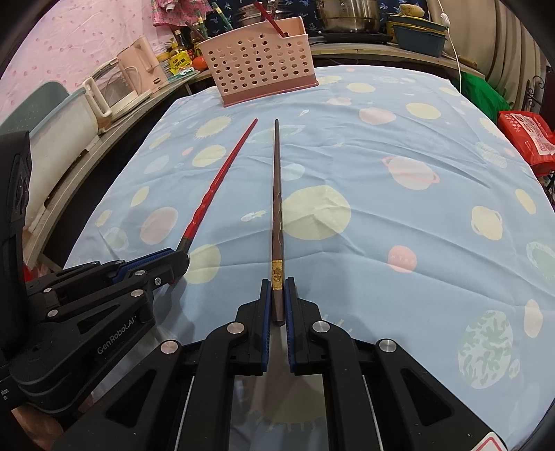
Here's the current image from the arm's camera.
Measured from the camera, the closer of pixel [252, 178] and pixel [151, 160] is pixel [252, 178].
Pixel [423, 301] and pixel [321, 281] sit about 6.4 cm from each other.
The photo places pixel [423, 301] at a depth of 10.0 cm.
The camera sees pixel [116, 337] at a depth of 6.2 cm.
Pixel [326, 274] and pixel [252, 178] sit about 11.6 cm from each other.
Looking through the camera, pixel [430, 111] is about 20.7 cm away.
